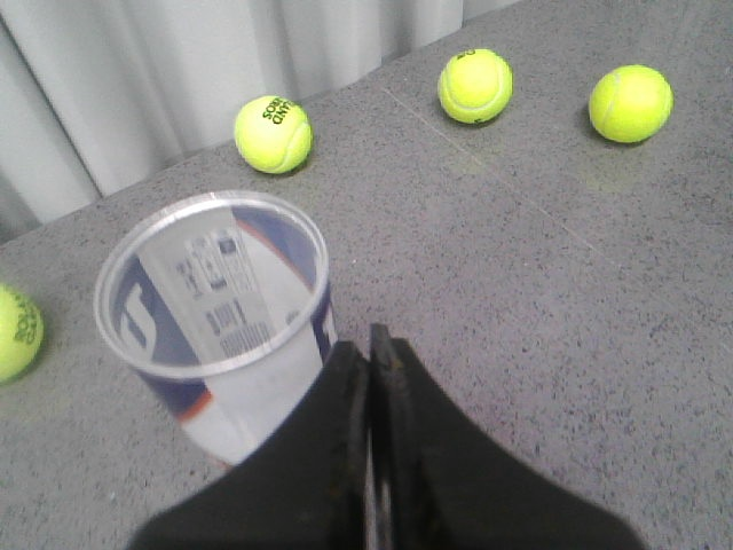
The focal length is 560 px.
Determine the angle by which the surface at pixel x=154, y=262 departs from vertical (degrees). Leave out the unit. 7
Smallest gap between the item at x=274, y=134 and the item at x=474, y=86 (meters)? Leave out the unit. 0.126
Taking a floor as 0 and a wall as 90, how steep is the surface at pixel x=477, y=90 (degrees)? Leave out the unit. 53
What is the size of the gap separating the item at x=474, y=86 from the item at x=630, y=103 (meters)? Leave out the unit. 0.067
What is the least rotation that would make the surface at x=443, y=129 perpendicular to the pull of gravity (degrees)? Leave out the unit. 0
